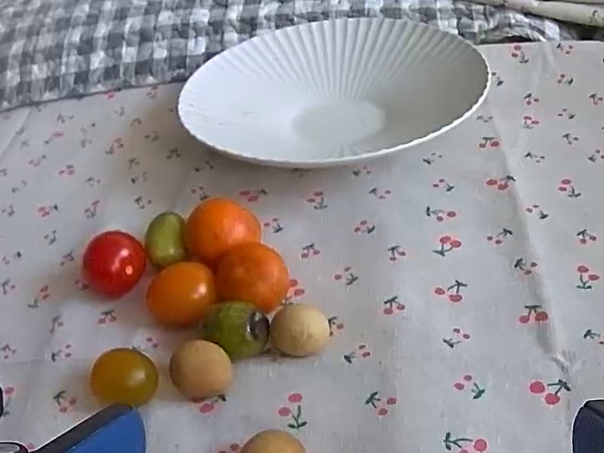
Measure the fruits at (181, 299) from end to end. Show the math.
Physical span ≈ 3.4 cm
Edge pixels: (181, 261), (181, 328)
Apparent span = 328 - 261 = 67 px
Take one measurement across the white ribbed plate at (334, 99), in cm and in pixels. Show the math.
Physical span ≈ 21.5 cm
Edge pixels: (178, 116), (489, 70)
Apparent span = sqrt((489 - 178)^2 + (116 - 70)^2) = 314 px
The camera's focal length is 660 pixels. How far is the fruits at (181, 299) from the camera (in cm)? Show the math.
Distance = focal length * physical span / apparent span = 660 * 3.4 / 67 = 33.5 cm
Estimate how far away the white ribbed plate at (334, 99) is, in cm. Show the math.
Distance = focal length * physical span / apparent span = 660 * 21.5 / 314 = 45.2 cm
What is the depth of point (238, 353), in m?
0.30
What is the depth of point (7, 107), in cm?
55.4
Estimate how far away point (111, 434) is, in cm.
10.9
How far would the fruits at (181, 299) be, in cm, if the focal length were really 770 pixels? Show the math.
Distance = focal length * physical span / apparent span = 770 * 3.4 / 67 = 39.1 cm
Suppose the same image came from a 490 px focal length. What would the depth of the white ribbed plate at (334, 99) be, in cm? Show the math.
Distance = focal length * physical span / apparent span = 490 * 21.5 / 314 = 33.6 cm
